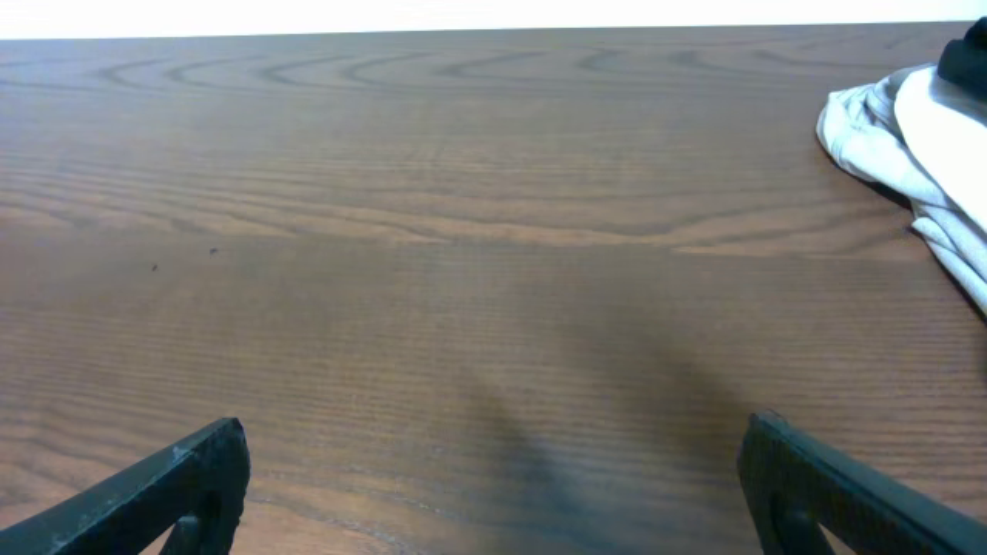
**Question:** Relative move from jaws to the white garment near (902, 125)? Reply in plain English.
**Answer:** The end effector reaches the white garment near (902, 125) with its fingertips after moving 26.6 cm to the right, 2.6 cm up and 26.2 cm forward.

